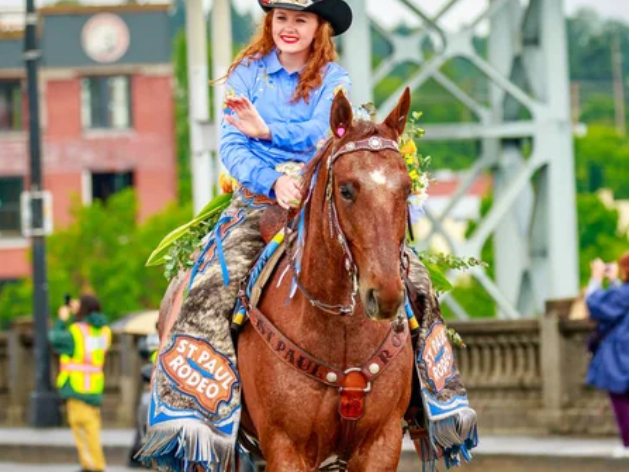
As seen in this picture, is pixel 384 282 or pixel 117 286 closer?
pixel 384 282

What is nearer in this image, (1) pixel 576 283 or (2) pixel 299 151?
(2) pixel 299 151

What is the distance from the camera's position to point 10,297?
77.5 m

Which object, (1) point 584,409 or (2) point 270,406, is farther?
(1) point 584,409

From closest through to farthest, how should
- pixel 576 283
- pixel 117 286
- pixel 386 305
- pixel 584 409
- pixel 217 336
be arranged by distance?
1. pixel 386 305
2. pixel 217 336
3. pixel 584 409
4. pixel 576 283
5. pixel 117 286

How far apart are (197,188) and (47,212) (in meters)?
6.63

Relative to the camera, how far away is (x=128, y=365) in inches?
1037

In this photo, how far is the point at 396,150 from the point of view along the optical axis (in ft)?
25.6

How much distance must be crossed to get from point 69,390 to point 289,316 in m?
12.1

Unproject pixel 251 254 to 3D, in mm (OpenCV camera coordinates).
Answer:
(-296, 85, 9056)

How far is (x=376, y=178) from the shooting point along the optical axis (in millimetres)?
7596

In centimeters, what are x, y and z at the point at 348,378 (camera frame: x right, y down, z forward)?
(14, 59, 810)

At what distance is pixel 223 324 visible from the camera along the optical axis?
8769 millimetres

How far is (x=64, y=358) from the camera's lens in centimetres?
2003

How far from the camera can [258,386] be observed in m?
8.38

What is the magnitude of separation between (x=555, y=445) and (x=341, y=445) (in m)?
12.3

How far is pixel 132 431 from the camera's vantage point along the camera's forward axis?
25943 millimetres

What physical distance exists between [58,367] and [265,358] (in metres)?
20.1

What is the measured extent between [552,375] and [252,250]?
12985mm

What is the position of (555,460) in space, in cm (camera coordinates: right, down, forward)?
(233, 217, 1879)

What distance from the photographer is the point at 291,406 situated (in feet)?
26.8

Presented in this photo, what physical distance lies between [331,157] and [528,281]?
18.8 m

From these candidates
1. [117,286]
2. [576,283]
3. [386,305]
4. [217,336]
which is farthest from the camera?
[117,286]
